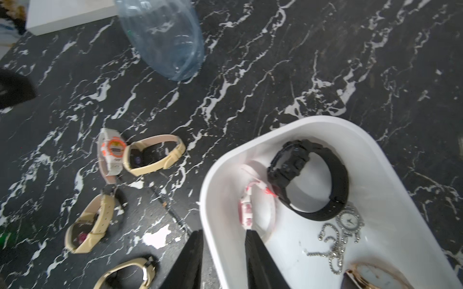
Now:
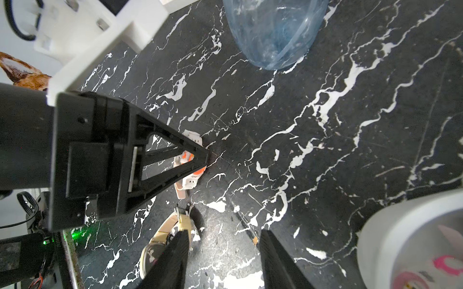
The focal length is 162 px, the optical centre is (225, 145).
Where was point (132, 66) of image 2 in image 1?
[53, 66]
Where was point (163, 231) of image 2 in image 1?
[89, 211]
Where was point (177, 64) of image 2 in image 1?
[100, 69]
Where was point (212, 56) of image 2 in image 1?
[132, 65]
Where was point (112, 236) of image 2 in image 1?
[38, 229]
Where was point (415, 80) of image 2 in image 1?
[253, 93]
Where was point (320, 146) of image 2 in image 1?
[205, 134]
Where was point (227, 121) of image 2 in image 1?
[144, 119]
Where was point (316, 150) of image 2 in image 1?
[203, 137]
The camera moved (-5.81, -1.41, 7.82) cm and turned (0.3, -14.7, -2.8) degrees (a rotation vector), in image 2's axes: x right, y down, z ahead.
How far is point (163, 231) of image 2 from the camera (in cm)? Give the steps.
In image 1: (89, 211)
Lens distortion: small, but non-square pixels can throw off triangulation
Depth by eye ≈ 18.8 cm
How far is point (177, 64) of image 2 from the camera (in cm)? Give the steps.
In image 1: (100, 69)
Lens distortion: small, but non-square pixels can throw off triangulation
Depth by eye ≈ 24.2 cm
